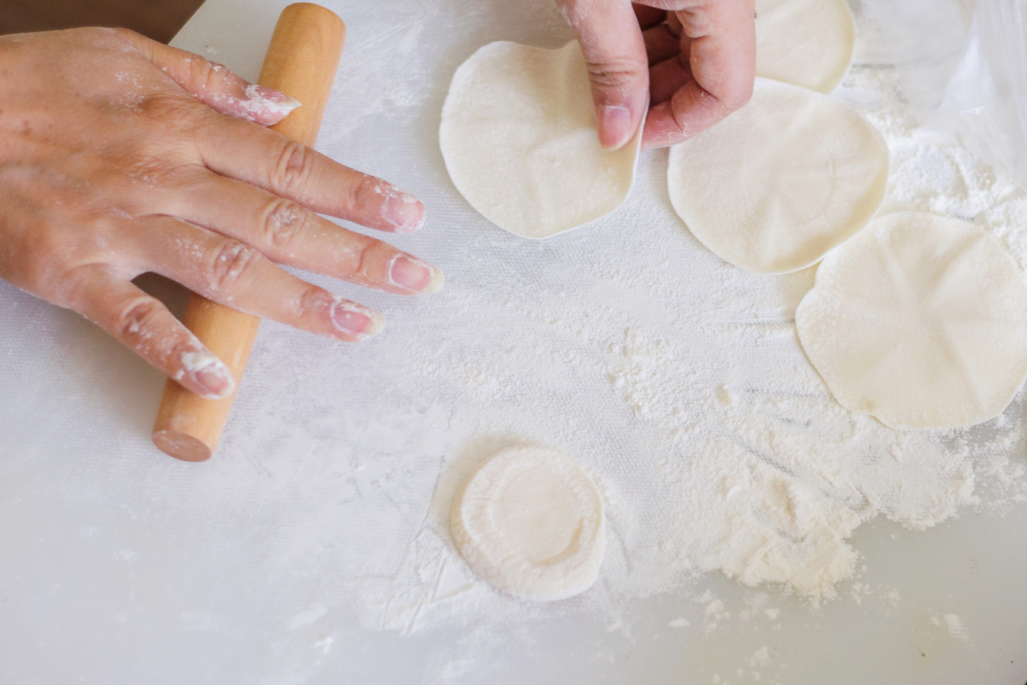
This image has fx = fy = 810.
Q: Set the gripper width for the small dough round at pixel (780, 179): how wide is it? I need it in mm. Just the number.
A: 77
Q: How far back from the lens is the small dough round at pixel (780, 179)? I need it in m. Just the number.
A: 0.279
